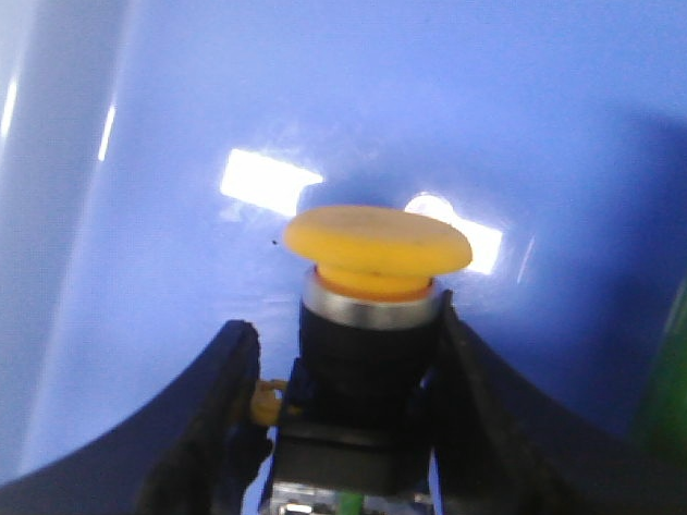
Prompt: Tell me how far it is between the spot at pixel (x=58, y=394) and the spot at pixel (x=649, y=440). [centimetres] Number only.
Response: 17.5

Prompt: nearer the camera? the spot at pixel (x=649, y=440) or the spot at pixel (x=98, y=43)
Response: spot at pixel (x=649, y=440)

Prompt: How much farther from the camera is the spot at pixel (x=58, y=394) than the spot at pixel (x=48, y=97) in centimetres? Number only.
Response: 3.1

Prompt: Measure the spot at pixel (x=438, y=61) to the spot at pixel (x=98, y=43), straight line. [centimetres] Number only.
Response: 10.3

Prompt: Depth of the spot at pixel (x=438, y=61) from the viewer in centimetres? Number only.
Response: 16.5

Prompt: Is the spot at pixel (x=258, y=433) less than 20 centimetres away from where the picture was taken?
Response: Yep

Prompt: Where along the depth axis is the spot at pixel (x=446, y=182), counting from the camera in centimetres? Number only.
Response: 16.9

